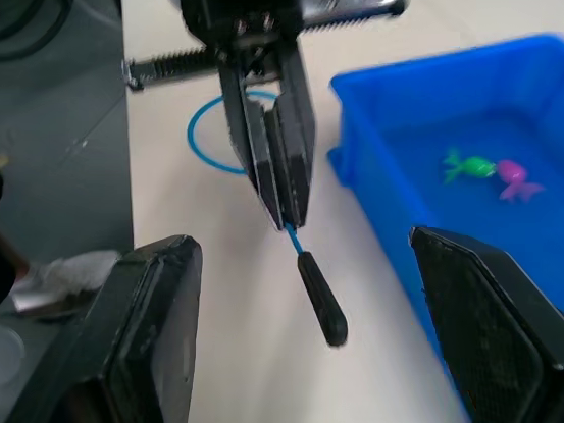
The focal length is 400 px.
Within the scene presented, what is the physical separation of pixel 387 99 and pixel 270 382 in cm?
21.6

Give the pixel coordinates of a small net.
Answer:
(296, 245)

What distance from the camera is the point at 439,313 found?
3.42 inches

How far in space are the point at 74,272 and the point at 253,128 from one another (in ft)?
3.046

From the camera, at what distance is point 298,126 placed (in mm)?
153

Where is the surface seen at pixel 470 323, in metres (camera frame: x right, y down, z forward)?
(0.034, 0.020, 0.072)

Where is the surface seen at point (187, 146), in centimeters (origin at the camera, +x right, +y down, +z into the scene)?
(-8.7, -6.0, 36.6)

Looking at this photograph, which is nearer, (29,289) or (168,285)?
(168,285)

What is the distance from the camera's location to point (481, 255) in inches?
2.85

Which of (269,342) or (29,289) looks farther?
(29,289)

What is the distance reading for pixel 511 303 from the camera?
0.062 metres

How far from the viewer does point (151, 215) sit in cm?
32.5

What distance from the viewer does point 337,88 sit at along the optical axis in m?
0.274

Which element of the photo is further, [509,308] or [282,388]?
[282,388]

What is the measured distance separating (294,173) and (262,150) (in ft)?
0.048

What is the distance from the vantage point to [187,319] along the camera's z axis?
0.078m

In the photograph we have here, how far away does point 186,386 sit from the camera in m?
0.075
